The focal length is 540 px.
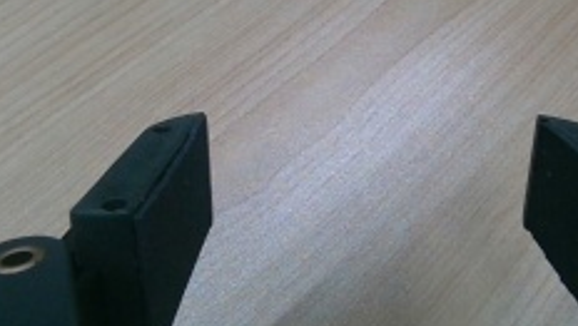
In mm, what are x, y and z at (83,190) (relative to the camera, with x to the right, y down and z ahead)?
(-56, 7, 152)

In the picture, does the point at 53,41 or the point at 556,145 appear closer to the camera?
the point at 556,145

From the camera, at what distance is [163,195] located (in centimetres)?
7.8

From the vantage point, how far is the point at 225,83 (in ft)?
0.548

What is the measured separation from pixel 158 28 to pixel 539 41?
0.408 ft

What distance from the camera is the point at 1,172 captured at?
0.517ft

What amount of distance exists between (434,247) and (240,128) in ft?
0.209

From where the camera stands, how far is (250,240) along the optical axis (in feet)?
0.455

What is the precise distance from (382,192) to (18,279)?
0.311ft

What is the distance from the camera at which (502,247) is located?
5.14 inches

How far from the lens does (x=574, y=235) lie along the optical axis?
83 mm

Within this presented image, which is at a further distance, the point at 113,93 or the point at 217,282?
the point at 113,93

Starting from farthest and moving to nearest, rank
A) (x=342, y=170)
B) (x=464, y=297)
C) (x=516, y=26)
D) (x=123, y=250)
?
(x=516, y=26), (x=342, y=170), (x=464, y=297), (x=123, y=250)

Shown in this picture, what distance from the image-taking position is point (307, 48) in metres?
0.171

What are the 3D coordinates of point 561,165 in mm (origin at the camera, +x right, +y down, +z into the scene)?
(45, 0, 86)

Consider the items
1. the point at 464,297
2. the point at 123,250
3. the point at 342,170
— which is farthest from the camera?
the point at 342,170

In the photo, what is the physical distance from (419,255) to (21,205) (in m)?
0.107

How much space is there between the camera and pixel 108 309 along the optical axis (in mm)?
74

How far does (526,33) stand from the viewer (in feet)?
0.542

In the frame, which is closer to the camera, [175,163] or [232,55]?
[175,163]

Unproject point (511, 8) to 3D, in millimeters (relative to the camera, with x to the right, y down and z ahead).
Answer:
(74, -51, 171)

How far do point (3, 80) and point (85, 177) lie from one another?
0.171ft

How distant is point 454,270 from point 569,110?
0.060 m
